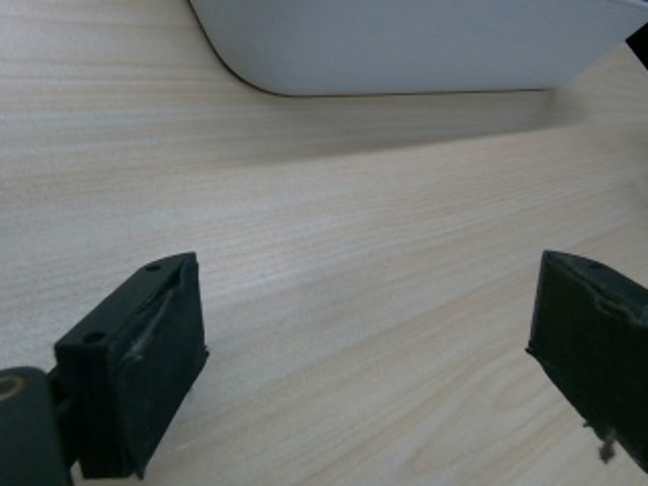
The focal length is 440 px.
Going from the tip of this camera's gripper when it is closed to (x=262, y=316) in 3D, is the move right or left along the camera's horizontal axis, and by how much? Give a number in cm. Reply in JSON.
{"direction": "left", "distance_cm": 3.2}

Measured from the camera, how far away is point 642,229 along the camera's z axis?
30.8 centimetres

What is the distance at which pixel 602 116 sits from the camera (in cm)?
37.5

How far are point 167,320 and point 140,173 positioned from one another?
79 mm

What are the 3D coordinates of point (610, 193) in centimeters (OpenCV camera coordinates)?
(20.6, -3.6, 30.9)

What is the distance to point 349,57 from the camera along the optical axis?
0.180m

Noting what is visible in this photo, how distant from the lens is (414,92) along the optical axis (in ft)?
0.768

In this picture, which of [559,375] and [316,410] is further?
[316,410]

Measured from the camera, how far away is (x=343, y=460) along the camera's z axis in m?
0.131

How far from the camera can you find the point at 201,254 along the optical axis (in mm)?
140

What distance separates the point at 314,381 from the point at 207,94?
11.5 centimetres

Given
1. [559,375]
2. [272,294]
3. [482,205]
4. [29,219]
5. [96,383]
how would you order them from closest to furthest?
[96,383]
[559,375]
[29,219]
[272,294]
[482,205]

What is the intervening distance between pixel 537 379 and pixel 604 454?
4.2cm

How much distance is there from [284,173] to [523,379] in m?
0.131

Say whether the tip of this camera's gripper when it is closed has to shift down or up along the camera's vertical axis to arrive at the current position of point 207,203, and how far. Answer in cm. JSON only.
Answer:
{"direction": "up", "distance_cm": 2.1}

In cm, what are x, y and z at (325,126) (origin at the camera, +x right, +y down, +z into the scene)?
(0.0, -5.2, 19.5)

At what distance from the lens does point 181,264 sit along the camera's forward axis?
88mm

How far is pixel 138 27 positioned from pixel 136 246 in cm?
9.4

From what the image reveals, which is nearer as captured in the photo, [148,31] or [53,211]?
[53,211]

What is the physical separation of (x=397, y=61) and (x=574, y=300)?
0.149 metres

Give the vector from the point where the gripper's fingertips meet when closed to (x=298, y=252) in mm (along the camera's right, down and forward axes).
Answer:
(-21, -4, 44)

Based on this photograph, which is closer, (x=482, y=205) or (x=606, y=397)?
(x=606, y=397)

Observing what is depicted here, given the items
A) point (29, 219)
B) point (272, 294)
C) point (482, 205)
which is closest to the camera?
point (29, 219)

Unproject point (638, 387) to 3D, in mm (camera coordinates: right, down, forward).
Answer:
(49, 23, 67)

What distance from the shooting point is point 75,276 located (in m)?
0.120

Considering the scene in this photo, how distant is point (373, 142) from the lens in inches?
8.12

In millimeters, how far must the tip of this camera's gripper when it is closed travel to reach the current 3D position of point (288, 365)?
45
